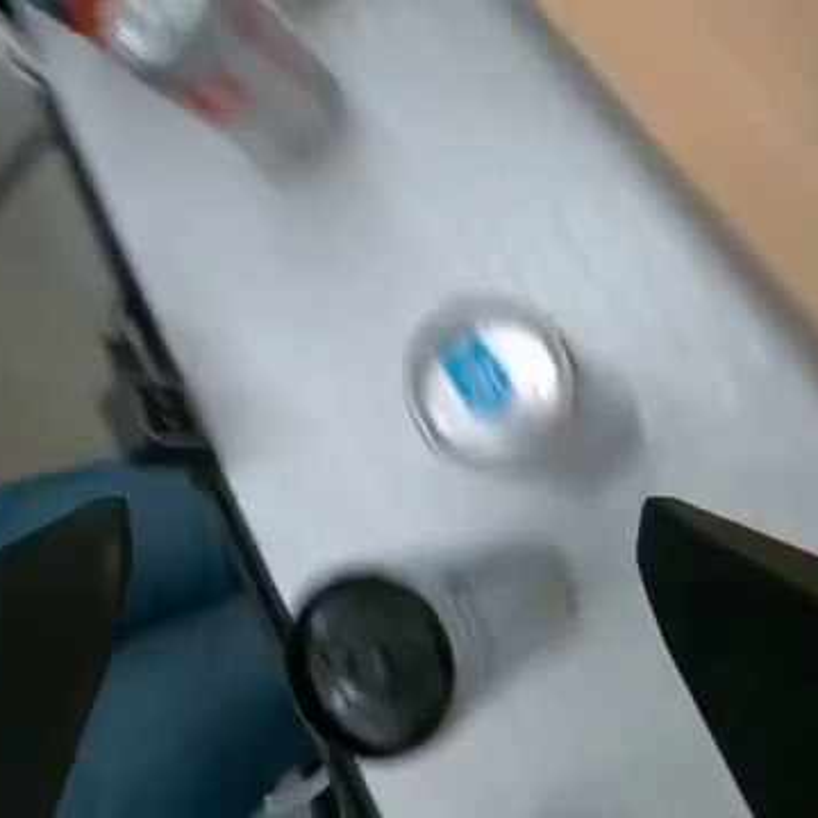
I want to point straight at the tall can located at <216, 53>. In my camera view, up or down? Answer in a sentence.
Answer: For the fingers to point right at the tall can located at <216, 53>, the wrist-cam view says move up.
I need to center on the tall can located at <216, 53>. Shift left or right? Answer in a sentence.
Answer: The side of the gripper that the tall can located at <216, 53> is on is the left.
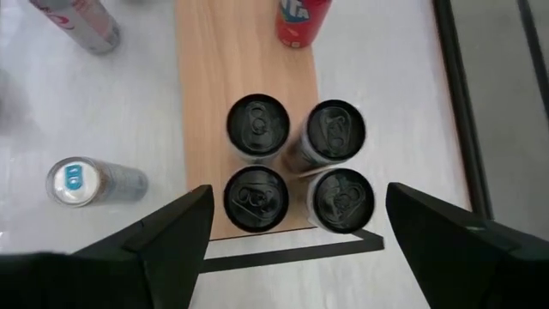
I need to center on the dark-topped can located at <328, 142>. Shift left or right? Answer in a sentence.
Answer: The side of the gripper that the dark-topped can located at <328, 142> is on is the right.
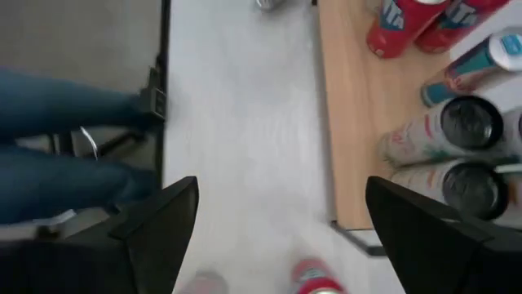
I need to center on the silver can located at <457, 131>. Shift left or right? Answer in a sentence.
Answer: The side of the gripper that the silver can located at <457, 131> is on is the right.
